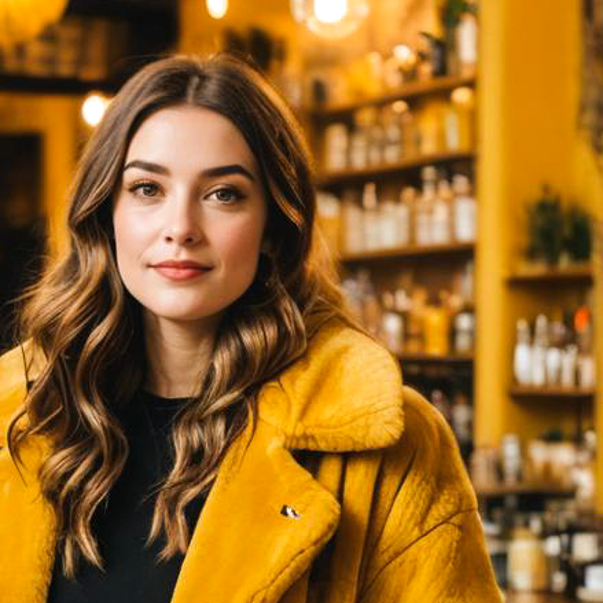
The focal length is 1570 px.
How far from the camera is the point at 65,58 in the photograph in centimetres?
700

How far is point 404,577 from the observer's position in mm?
1802

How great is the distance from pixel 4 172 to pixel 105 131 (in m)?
5.69

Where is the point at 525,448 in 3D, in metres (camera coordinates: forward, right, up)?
(5.75, 0.80, -0.53)

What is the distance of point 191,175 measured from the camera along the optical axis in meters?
1.87

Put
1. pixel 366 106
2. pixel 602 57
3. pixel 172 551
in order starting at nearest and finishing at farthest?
pixel 172 551 → pixel 602 57 → pixel 366 106

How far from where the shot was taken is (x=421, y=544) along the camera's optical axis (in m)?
1.81

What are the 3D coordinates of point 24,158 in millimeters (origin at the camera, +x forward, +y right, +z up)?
(7493, -1334, 690)

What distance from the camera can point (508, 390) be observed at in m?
5.66

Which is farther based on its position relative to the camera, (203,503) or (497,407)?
(497,407)

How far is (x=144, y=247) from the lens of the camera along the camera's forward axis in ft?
6.17

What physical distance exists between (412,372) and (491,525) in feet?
3.76

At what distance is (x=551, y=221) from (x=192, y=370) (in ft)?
12.2

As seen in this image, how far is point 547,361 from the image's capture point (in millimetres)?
5583

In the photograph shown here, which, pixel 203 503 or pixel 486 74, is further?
pixel 486 74

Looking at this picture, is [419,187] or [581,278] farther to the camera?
[419,187]

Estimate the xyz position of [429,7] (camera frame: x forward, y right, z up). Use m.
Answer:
(6.76, 0.53, 1.24)

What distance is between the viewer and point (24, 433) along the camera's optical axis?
6.39 feet

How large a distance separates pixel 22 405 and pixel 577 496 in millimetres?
3845

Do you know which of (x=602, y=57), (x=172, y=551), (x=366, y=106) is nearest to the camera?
(x=172, y=551)

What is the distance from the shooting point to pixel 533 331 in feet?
18.7

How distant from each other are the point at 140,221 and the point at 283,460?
337 millimetres

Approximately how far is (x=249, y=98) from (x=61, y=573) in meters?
0.62
